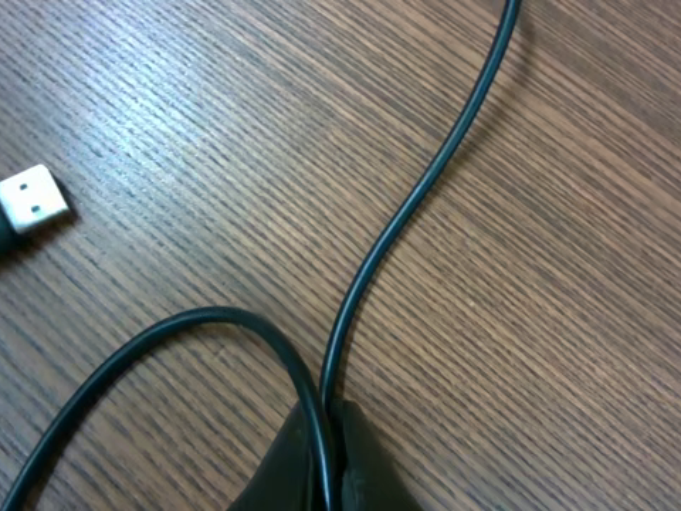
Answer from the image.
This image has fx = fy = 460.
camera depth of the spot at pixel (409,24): 12.4 centimeters
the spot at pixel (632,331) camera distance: 10.9 centimeters
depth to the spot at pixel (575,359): 10.6 centimeters
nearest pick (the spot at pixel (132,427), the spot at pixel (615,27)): the spot at pixel (132,427)
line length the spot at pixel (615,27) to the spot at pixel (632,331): 8.3 centimeters
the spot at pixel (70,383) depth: 9.8 centimeters
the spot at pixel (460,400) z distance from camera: 10.3 centimeters
